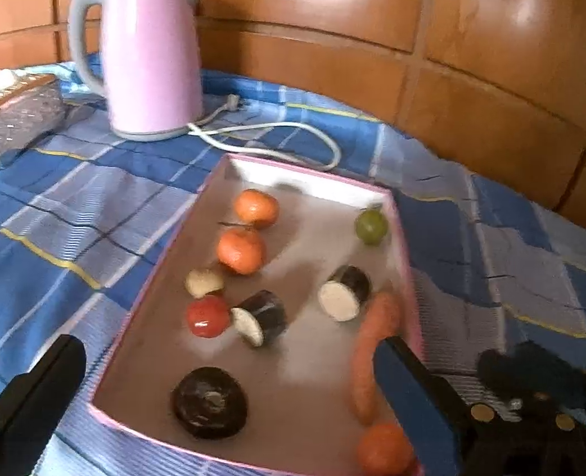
**Question:** How far are the spot at pixel (167, 38) and the spot at pixel (450, 262) from each other?
[a] 66.9 centimeters
[b] 18.5 centimeters
[c] 28.4 centimeters
[d] 43.6 centimeters
**Answer:** d

**Question:** Distance of the spot at pixel (23, 15) from the lens?
[a] 29.2 centimeters
[b] 53.4 centimeters
[c] 16.0 centimeters
[d] 97.7 centimeters
**Answer:** b

**Question:** Compare the depth of the spot at pixel (67, 142) and the spot at pixel (377, 48). Which is farther?
[a] the spot at pixel (67, 142)
[b] the spot at pixel (377, 48)
**Answer:** b

